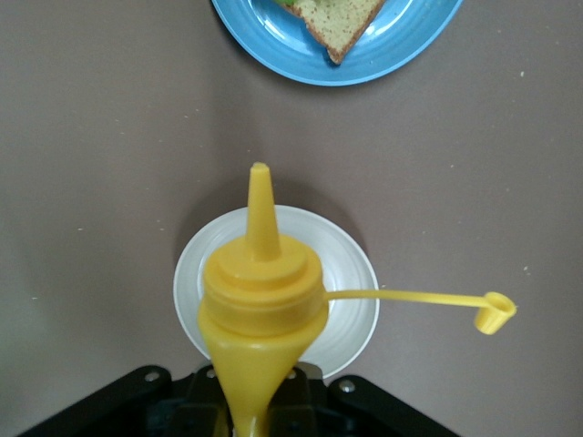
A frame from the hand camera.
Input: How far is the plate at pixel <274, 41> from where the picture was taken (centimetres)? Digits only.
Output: 28.2
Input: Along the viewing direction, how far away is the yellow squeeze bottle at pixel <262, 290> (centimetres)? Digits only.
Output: 9.8
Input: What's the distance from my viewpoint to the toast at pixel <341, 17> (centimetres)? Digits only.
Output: 26.4
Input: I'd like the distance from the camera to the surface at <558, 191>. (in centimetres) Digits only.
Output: 30.8
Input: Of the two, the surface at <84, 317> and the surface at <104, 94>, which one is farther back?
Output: surface at <84, 317>
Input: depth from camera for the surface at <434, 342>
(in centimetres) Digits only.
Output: 36.6
